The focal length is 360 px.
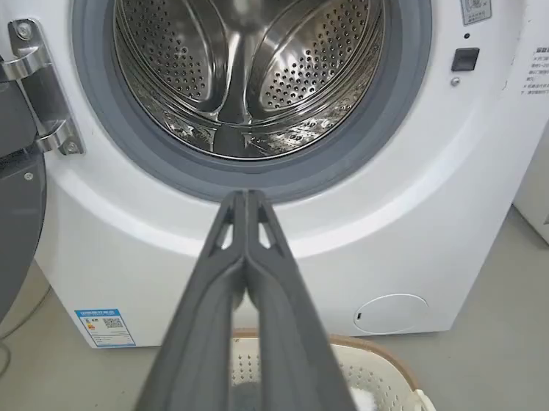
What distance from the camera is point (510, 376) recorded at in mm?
592

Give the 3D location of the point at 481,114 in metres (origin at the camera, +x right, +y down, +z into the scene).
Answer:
(0.213, -0.094, 0.374)

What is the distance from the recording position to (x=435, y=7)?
1.033ft

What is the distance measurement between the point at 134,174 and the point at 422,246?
0.372 m

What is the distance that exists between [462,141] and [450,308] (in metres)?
0.304

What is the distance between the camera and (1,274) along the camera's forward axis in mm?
343

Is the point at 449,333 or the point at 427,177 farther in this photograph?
the point at 449,333

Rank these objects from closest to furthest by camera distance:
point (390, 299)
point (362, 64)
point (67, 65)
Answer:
1. point (67, 65)
2. point (362, 64)
3. point (390, 299)

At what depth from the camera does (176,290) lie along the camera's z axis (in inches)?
20.24

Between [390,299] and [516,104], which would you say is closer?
[516,104]

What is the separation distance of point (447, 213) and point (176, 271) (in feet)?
1.161

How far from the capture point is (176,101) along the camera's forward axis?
478 mm

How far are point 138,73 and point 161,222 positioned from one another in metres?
0.189

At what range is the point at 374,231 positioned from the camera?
45.7 cm

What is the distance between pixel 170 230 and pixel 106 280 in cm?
12.6

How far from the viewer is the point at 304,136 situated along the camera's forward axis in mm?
467

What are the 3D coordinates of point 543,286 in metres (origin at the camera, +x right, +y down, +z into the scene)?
(0.517, 0.157, 0.718)

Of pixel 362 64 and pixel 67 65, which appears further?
pixel 362 64

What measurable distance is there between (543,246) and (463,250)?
44.9 cm

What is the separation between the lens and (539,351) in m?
0.622

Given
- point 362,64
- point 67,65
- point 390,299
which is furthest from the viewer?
point 390,299

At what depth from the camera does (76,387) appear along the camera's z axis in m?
0.591

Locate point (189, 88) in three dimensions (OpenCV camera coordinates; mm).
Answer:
(-118, -162, 482)
